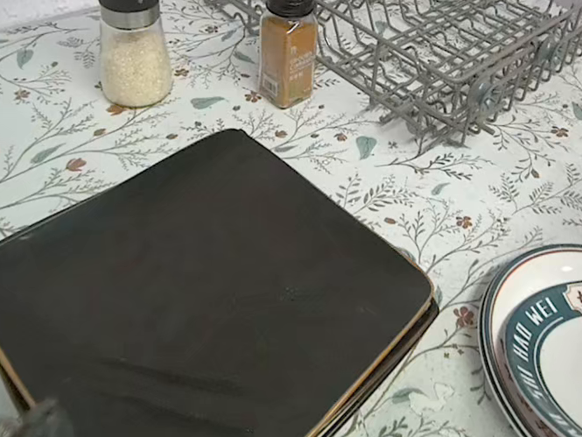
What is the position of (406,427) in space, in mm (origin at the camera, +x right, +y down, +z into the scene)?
(71, 114, 372)

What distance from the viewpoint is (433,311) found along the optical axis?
0.371 metres

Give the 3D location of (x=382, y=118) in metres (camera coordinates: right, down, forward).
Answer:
(0.091, -0.094, 0.573)

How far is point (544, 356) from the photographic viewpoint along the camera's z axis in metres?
0.386

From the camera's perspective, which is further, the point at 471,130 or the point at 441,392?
the point at 471,130

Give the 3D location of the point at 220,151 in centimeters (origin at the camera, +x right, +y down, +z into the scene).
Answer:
(-5.1, -4.8, 44.2)

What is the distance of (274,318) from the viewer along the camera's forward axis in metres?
0.355

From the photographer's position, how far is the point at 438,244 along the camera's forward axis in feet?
1.537

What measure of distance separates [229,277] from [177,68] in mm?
306

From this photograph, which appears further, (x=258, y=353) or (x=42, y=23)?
(x=42, y=23)

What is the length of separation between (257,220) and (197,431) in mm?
134

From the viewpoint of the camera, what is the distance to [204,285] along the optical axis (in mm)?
369

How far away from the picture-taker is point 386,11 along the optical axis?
2.370 ft

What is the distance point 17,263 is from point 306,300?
0.545ft

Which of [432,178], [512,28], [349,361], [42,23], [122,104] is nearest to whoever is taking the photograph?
[349,361]

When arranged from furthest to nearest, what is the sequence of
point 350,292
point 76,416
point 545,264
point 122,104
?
point 122,104, point 545,264, point 350,292, point 76,416

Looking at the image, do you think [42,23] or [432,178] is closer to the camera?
[432,178]

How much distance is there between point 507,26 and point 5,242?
1.985ft

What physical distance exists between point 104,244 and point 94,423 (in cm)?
10.7

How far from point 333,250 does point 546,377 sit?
0.506 ft

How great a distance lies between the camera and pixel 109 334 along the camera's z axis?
343mm

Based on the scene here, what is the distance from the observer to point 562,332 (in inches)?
15.83

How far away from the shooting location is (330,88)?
0.603m
